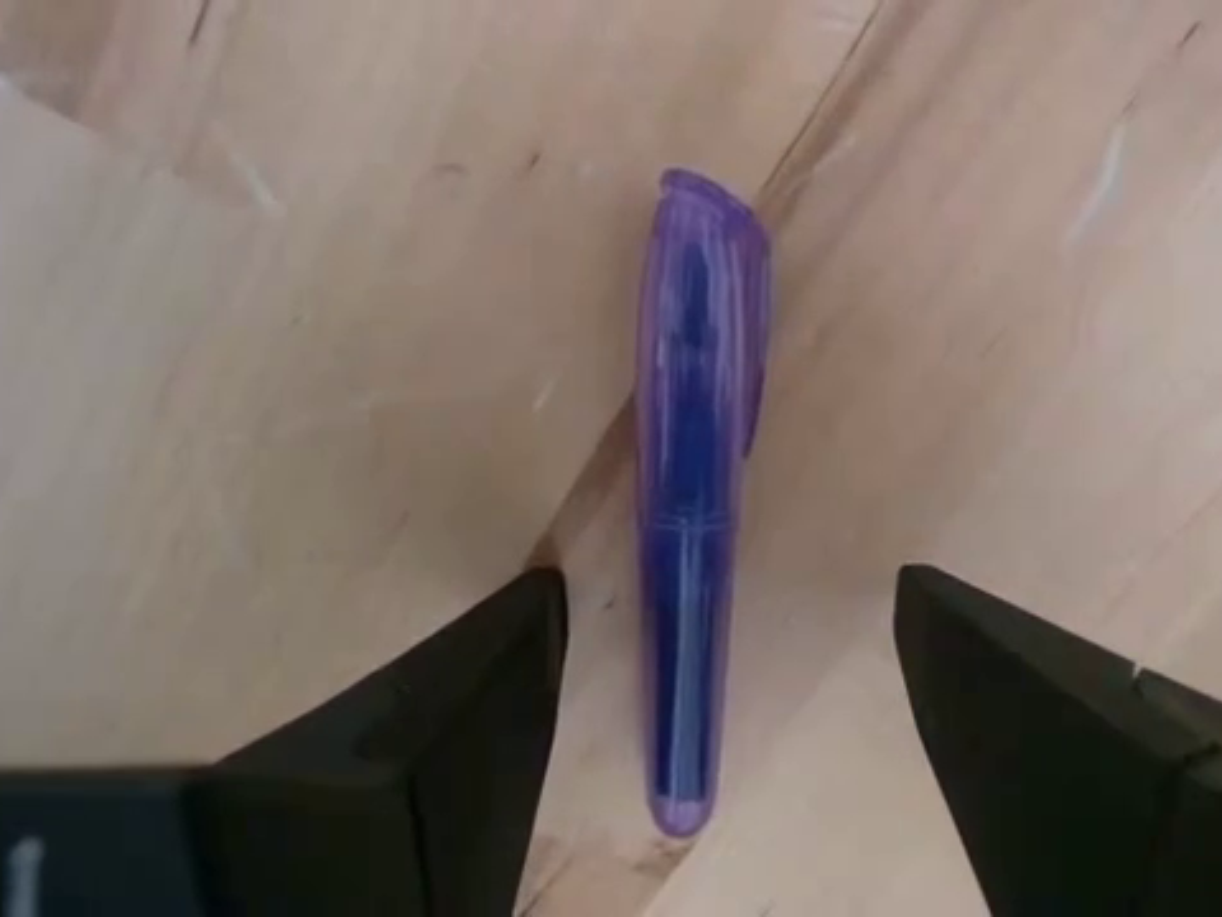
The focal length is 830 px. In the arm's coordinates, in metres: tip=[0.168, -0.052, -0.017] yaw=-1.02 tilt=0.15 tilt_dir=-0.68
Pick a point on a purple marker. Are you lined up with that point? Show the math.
Purple marker: pixel (698, 485)
Going straight down, the gripper lands at: (737, 609)
Gap right in the image ≈ -0.008 m
Gap up in the image ≈ 0.021 m
Image right, in the arm's axes = (cos(yaw), sin(yaw)) = (cos(-1.02), sin(-1.02)) = (0.523, -0.852)
Image up, in the arm's axes = (-sin(yaw), cos(yaw)) = (0.852, 0.523)
Move = gap right × image right + gap up × image up = -0.008 × (0.523, -0.852) + 0.021 × (0.852, 0.523) = (0.014, 0.018) m
Target = tip + move = (0.168, -0.052) + (0.014, 0.018) = (0.182, -0.034) m
Distance to move = √(0.014² + 0.018²) = 0.023 m
Lined up (within 0.02 m)? 0.023 ≥ 0.02, so no
